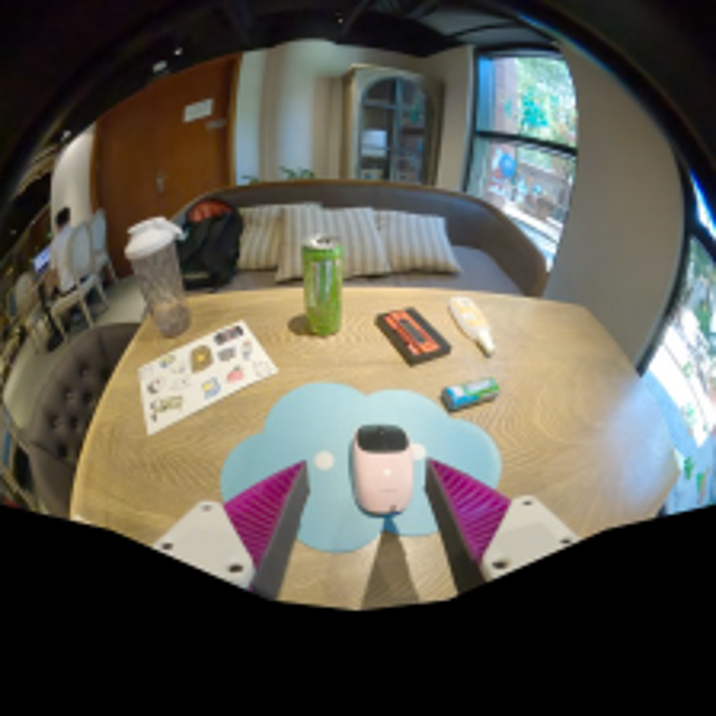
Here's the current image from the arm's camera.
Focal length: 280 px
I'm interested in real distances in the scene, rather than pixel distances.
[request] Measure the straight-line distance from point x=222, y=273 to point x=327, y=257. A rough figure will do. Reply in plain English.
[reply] approx 85cm
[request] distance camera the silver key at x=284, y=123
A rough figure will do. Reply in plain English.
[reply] I can't spot any silver key.
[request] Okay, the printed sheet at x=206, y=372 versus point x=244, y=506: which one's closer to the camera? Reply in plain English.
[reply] Point x=244, y=506 is closer.
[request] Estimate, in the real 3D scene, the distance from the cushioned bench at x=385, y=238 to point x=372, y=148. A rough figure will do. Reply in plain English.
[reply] Close to 151cm.
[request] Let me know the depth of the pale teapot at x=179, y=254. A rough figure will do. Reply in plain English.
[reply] There isn't a pale teapot in this view.
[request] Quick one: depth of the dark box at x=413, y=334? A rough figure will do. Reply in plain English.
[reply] Close to 44cm.
